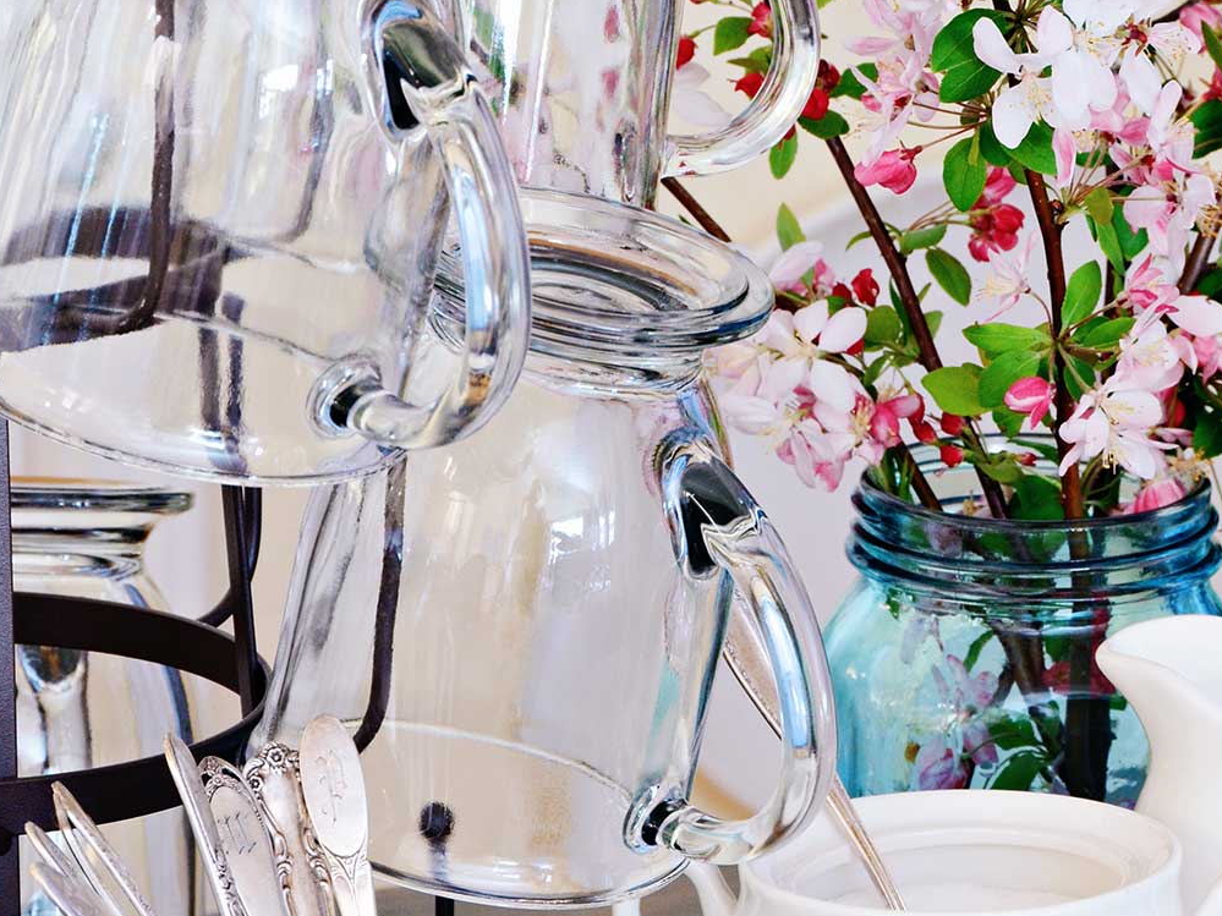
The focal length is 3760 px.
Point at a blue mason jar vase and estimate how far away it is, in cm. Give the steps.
Location: (1003, 642)
Edge pixels: (838, 708), (1217, 553)
Size in the image = sqrt((1217 - 838)**2 + (708 - 553)**2) = 409 px
Real size ~ 10.3 cm
Depth = focal length * real size / size in the image = 3760 * 10.3 / 409 = 94.7 cm
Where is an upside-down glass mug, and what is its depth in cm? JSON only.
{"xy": [248, 127], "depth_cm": 64.0}
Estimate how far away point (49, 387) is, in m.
0.66
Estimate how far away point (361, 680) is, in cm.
74.5
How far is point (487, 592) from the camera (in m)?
0.73
